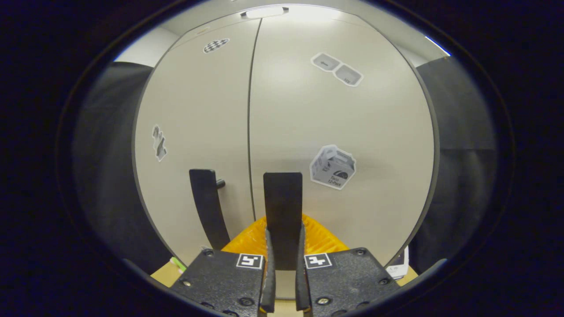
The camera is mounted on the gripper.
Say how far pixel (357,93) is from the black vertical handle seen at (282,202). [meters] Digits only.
0.150
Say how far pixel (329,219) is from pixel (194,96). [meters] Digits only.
0.245
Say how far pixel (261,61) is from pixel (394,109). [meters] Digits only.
0.177
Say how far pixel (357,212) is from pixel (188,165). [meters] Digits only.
0.219
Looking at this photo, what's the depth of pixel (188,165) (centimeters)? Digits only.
15.3
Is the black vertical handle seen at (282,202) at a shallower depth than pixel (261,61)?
yes
